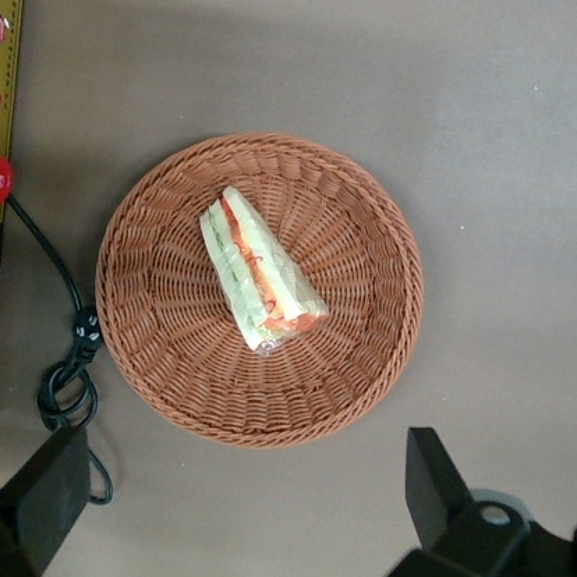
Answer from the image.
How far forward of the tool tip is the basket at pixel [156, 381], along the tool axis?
337 mm

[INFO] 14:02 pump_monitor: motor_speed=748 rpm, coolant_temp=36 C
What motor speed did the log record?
748 rpm

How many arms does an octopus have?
An octopus has eight arms.

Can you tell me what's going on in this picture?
A wrapped sandwich sits in a brown wicker basket on a plain grey surface, with a black cable to the left and dark gripper parts at the bottom corners.

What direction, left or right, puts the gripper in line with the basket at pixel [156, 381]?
Left

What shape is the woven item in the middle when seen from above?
It is round.

